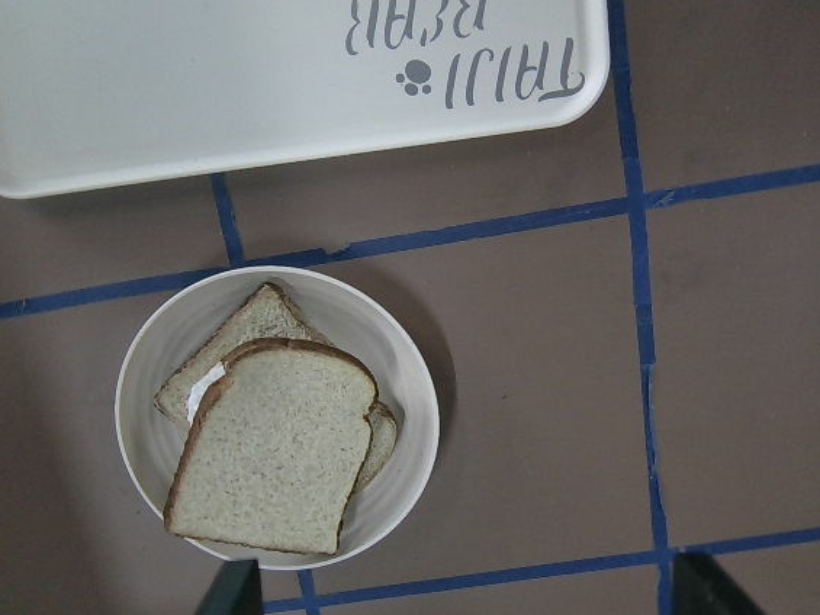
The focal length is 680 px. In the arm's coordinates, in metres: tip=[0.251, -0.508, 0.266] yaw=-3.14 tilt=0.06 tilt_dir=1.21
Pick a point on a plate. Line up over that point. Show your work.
Plate: at (346, 314)
Going straight down, the gripper lands at: (441, 345)
Gap right in the image ≈ -0.059 m
Gap up in the image ≈ 0.023 m
Image right, in the arm's axes = (cos(yaw), sin(yaw)) = (cos(-3.14), sin(-3.14)) = (-1.000, -0.002)
Image up, in the arm's axes = (-sin(yaw), cos(yaw)) = (0.002, -1.000)
Move = gap right × image right + gap up × image up = -0.059 × (-1.000, -0.002) + 0.023 × (0.002, -1.000) = (0.059, -0.023) m
New position = tip + move = (0.251, -0.508) + (0.059, -0.023) = (0.310, -0.531) m
Length of the move = √(0.059² + (-0.023)²) = 0.063 m
Lined up already (within 0.02 m)? 0.063 ≥ 0.02, so no
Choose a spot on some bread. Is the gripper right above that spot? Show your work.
Bread: at (279, 440)
Going straight down, the gripper lands at: (441, 345)
Gap right in the image ≈ -0.097 m
Gap up in the image ≈ -0.047 m
Image right, in the arm's axes = (cos(yaw), sin(yaw)) = (cos(-3.14), sin(-3.14)) = (-1.000, -0.002)
Image up, in the arm's axes = (-sin(yaw), cos(yaw)) = (0.002, -1.000)
Move = gap right × image right + gap up × image up = -0.097 × (-1.000, -0.002) + (-0.047) × (0.002, -1.000) = (0.097, 0.047) m
New position = tip + move = (0.251, -0.508) + (0.097, 0.047) = (0.348, -0.461) m
Length of the move = √(0.097² + 0.047²) = 0.108 m
Lined up (within 0.02 m)? 0.108 ≥ 0.02, so no
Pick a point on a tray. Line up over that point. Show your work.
Tray: at (84, 84)
Going straight down, the gripper lands at: (441, 345)
Gap right in the image ≈ -0.206 m
Gap up in the image ≈ 0.162 m
Image right, in the arm's axes = (cos(yaw), sin(yaw)) = (cos(-3.14), sin(-3.14)) = (-1.000, -0.002)
Image up, in the arm's axes = (-sin(yaw), cos(yaw)) = (0.002, -1.000)
Move = gap right × image right + gap up × image up = -0.206 × (-1.000, -0.002) + 0.162 × (0.002, -1.000) = (0.206, -0.162) m
New position = tip + move = (0.251, -0.508) + (0.206, -0.162) = (0.457, -0.670) m
Length of the move = √(0.206² + (-0.162)²) = 0.262 m
Lined up already (within 0.02 m)? 0.262 ≥ 0.02, so no
